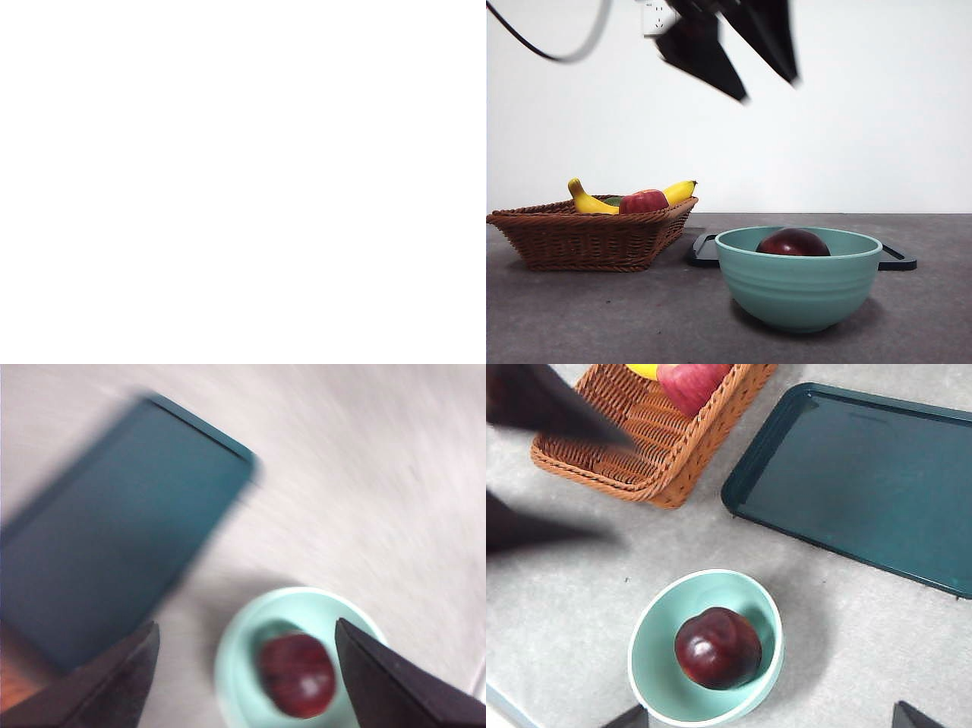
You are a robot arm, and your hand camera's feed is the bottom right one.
Is the tray at [894, 486] less than 700 mm away from the gripper tips or not? Answer: Yes.
Is the plum at [719, 649] less than 100 mm away from the gripper tips or not? Answer: No.
Is the bowl at [655, 670] less than 100 mm away from the gripper tips or not? Answer: No.
